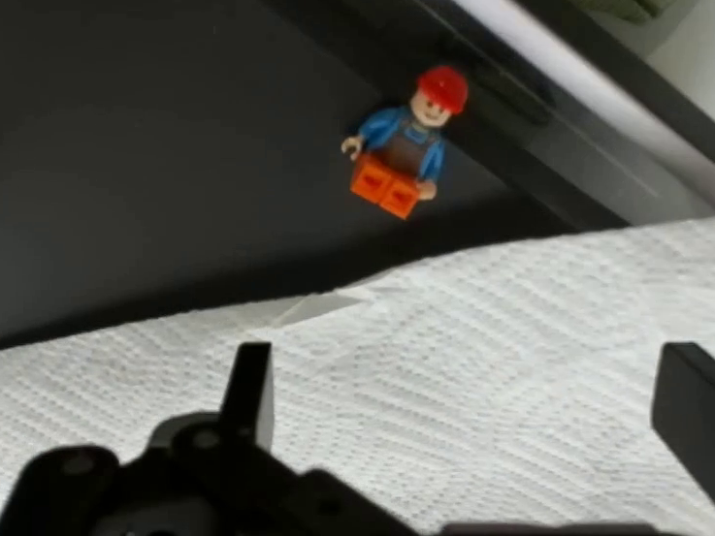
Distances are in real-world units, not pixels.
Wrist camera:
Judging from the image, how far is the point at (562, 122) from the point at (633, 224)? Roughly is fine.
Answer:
Straight line: 4 cm.
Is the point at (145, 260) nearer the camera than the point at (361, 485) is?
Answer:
Yes
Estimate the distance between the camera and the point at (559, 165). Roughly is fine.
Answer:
Looks like 21 cm.
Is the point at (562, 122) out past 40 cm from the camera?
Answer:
No
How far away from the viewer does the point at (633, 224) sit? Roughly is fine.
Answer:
It's roughly 21 cm from the lens.
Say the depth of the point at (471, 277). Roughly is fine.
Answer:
The camera is 19 cm from the point at (471, 277).
